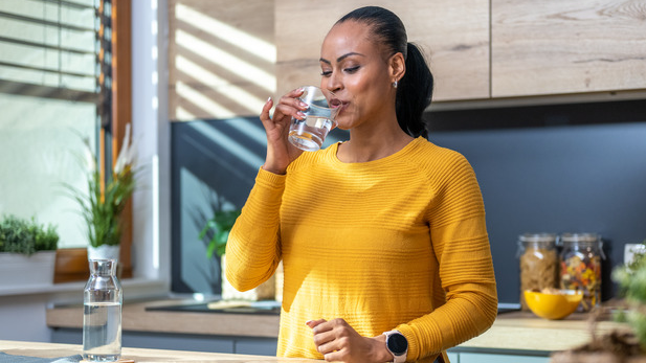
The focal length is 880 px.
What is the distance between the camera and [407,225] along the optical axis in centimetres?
174

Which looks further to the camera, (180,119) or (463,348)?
(180,119)

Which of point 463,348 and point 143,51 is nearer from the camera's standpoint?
point 463,348

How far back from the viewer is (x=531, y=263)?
2945mm

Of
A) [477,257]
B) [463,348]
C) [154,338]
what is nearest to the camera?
[477,257]

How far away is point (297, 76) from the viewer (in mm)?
3073

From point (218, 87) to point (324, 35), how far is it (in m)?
0.80

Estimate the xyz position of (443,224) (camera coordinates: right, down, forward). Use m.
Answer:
(0.24, 0.09, 1.75)

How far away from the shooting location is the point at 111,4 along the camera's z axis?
12.2ft

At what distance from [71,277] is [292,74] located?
1218 mm

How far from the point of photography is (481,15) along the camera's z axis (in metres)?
2.78

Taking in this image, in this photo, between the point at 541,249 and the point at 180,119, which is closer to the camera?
the point at 541,249

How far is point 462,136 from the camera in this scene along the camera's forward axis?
325 cm

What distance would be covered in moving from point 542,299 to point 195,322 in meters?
1.16

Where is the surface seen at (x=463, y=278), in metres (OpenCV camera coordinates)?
(0.27, 0.19, 1.68)

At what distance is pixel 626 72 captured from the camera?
8.50 feet

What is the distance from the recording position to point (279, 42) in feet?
10.2

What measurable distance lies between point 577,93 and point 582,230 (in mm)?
573

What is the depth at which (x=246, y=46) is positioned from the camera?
142 inches

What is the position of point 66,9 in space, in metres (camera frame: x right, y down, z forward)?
(-1.01, -0.68, 3.53)

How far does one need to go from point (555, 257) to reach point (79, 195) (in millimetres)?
1873

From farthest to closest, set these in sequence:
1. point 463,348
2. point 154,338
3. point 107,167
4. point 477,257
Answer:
point 107,167, point 154,338, point 463,348, point 477,257
